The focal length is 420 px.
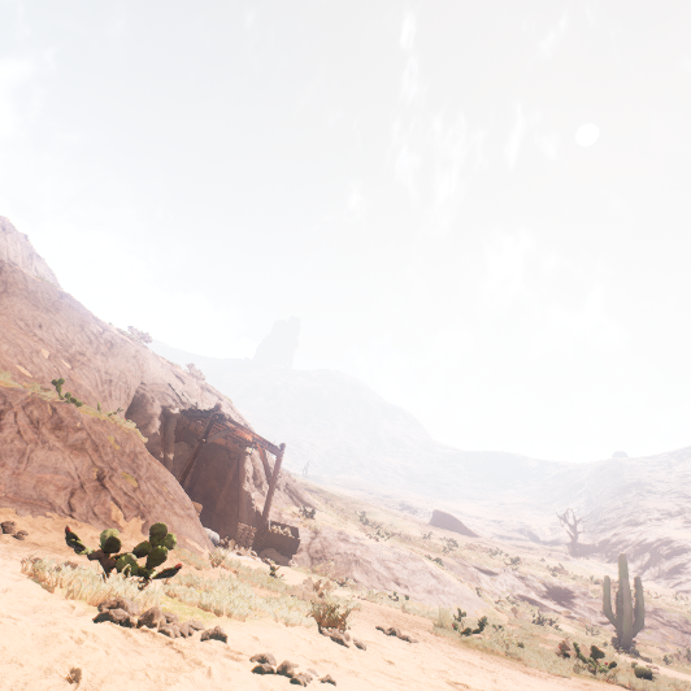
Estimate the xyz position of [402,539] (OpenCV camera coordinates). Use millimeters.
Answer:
(3643, 12462, 27105)

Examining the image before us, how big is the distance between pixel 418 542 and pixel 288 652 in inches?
1247

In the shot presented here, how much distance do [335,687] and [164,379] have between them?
19.6 m

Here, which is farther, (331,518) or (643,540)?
(643,540)

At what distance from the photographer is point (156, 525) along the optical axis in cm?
458

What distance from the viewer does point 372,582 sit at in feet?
57.1

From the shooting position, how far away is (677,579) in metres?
43.5

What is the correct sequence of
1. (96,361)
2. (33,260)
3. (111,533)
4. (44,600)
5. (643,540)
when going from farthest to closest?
1. (643,540)
2. (33,260)
3. (96,361)
4. (111,533)
5. (44,600)

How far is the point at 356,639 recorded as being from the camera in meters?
4.65

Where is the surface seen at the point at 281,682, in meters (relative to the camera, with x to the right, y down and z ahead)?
(-0.38, 1.98, 2.51)

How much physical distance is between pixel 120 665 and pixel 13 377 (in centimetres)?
1239

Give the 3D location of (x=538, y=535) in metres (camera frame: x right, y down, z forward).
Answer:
(30.89, 30.39, 67.30)

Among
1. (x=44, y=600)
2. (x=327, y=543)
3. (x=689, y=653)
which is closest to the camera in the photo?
(x=44, y=600)

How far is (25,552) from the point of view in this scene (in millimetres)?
4668

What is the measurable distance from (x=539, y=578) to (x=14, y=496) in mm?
30976

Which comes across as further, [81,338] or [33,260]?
[33,260]

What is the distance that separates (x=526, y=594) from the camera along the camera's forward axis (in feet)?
86.6

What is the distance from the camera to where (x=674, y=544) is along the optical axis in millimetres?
49832

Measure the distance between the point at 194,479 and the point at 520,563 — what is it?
80.6 feet

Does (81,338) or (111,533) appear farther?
(81,338)

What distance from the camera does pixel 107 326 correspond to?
19.6 meters

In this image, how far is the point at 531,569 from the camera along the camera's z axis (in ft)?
97.9

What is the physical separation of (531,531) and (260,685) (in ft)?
256
